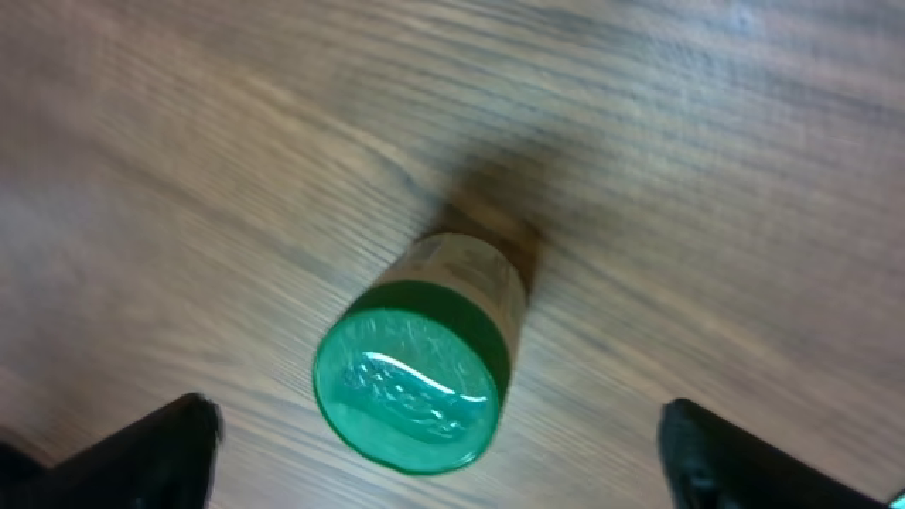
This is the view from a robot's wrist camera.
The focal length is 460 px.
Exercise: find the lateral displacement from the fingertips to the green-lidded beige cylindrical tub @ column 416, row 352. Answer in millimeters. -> 10 to the left
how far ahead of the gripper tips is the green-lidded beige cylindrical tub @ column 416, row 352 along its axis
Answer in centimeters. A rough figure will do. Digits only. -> 5
